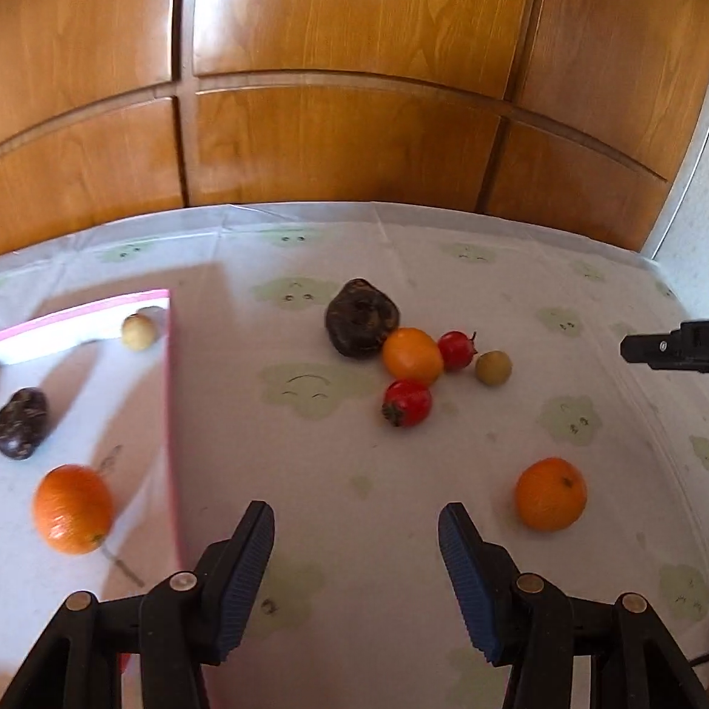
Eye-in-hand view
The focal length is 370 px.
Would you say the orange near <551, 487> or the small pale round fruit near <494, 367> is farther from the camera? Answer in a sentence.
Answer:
As for the orange near <551, 487> and the small pale round fruit near <494, 367>, the farther away is the small pale round fruit.
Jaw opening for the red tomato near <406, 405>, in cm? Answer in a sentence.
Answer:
From the image, the width of the red tomato near <406, 405> is estimated at 2.7 centimeters.
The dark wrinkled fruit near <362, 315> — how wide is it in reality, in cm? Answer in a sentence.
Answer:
The real-world width of the dark wrinkled fruit near <362, 315> is close to 4.1 centimeters.
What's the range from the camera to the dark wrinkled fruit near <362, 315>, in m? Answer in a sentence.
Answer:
Measured from the camera, the dark wrinkled fruit near <362, 315> is 0.226 meters away.
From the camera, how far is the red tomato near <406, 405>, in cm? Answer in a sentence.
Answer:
The z-distance from the camera to the red tomato near <406, 405> is 19.7 centimeters.
